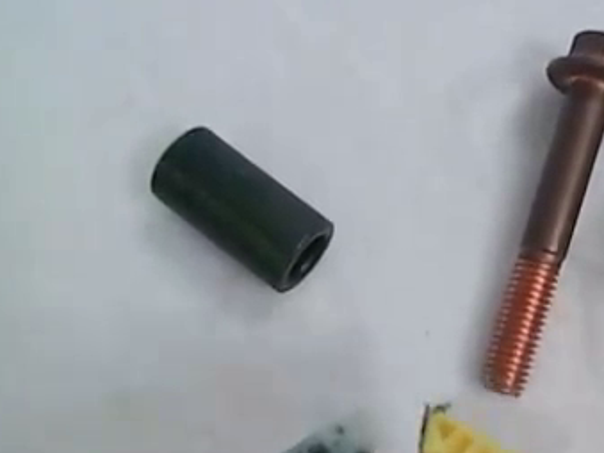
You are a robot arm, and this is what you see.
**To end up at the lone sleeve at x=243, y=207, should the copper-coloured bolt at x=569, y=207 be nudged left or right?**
left

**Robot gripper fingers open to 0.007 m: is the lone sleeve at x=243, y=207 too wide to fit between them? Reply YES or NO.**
YES

